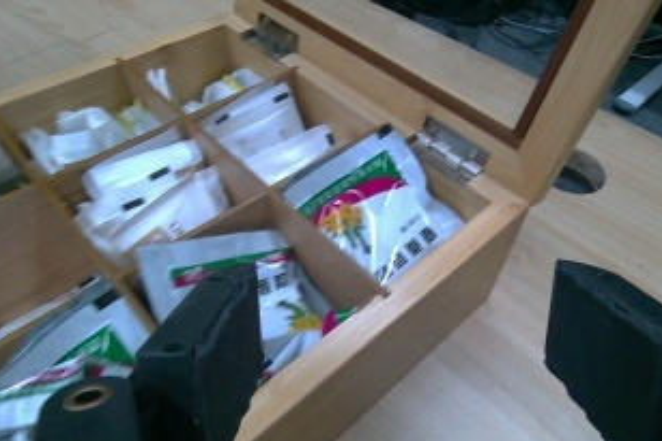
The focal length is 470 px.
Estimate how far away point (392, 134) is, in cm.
22.4
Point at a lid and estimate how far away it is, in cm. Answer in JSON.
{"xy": [525, 117], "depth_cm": 19.5}
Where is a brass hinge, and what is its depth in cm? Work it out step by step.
Pixel: (443, 145)
Edge pixels: (439, 168), (459, 135)
Apparent span = sqrt((459 - 439)**2 + (168 - 135)**2) = 39 px
Physical span ~ 1.8 cm
Depth = focal length * physical span / apparent span = 470 * 1.8 / 39 = 21.7 cm
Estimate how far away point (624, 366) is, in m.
0.074
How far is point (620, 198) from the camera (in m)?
0.313
